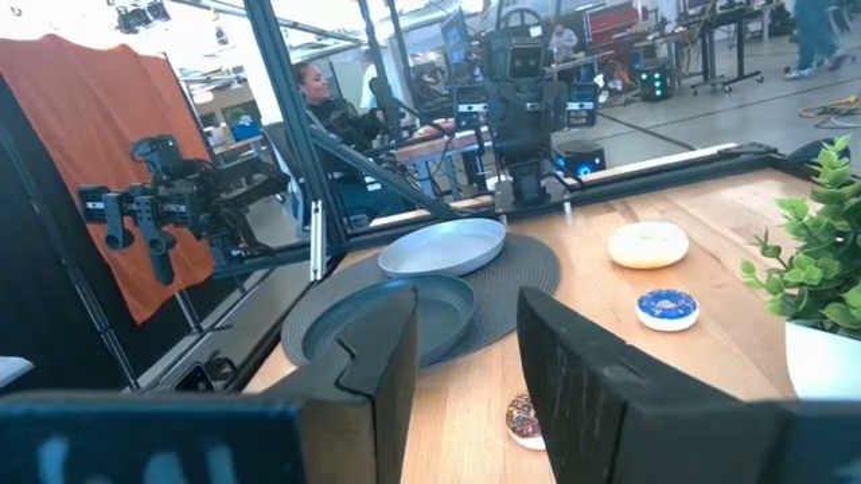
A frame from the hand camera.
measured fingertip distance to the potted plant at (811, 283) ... 22 centimeters
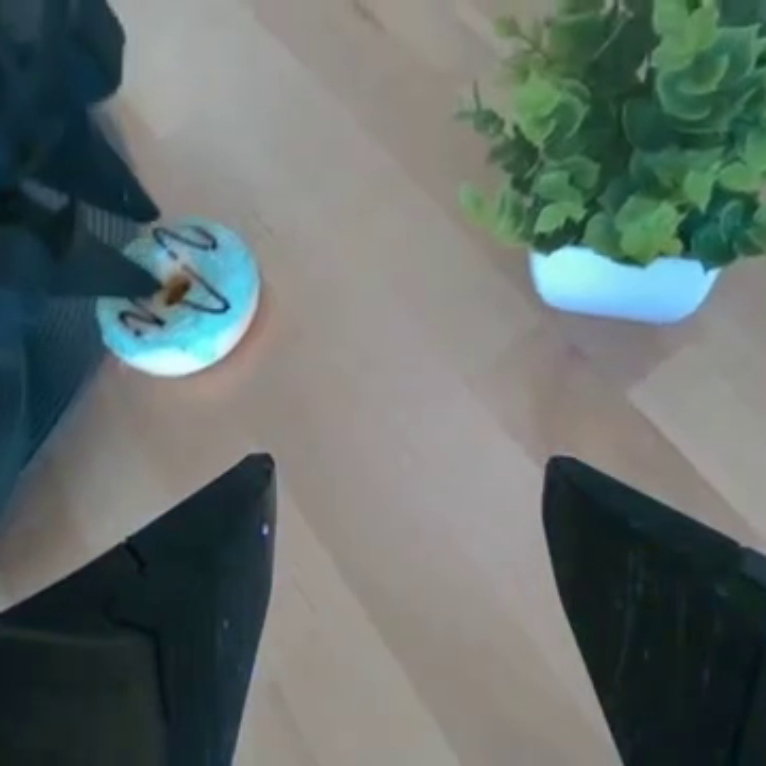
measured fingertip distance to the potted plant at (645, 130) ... 14 centimeters
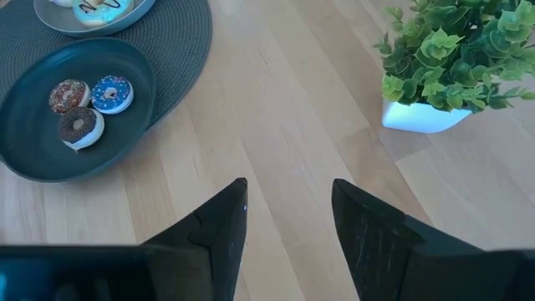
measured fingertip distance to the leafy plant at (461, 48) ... 16 centimeters
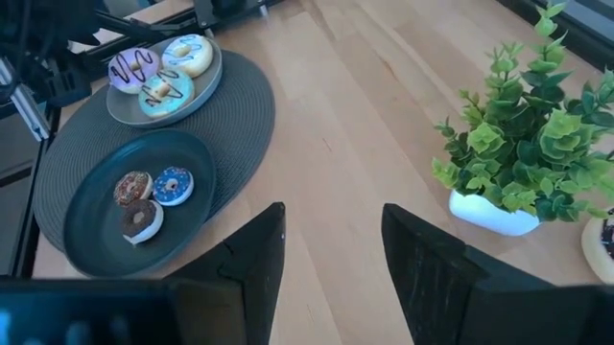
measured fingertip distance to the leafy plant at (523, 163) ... 16 centimeters
